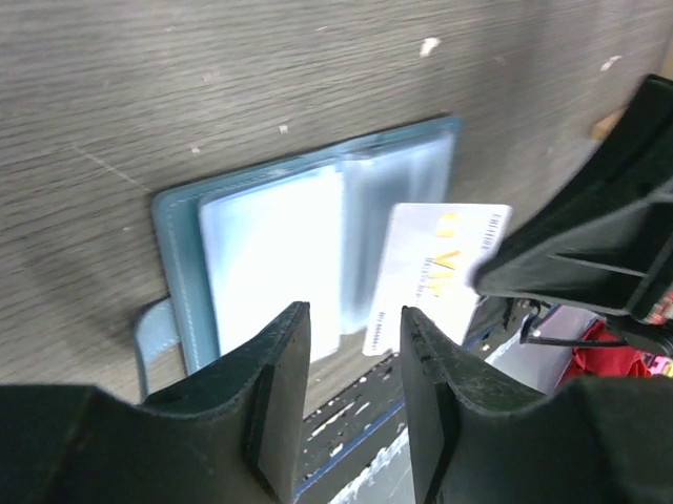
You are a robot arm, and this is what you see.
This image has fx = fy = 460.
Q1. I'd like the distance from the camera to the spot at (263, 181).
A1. about 6.4 inches

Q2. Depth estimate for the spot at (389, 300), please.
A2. about 8.2 inches

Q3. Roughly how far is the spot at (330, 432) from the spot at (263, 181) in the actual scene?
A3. about 7.6 inches

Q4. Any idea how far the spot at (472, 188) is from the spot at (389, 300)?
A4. about 4.4 inches

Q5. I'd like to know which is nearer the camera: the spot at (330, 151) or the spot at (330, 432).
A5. the spot at (330, 151)

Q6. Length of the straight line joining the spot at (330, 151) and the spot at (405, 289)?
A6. about 2.8 inches

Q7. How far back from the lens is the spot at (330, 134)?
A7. about 7.2 inches

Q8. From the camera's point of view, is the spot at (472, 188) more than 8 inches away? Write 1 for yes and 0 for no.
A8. 1

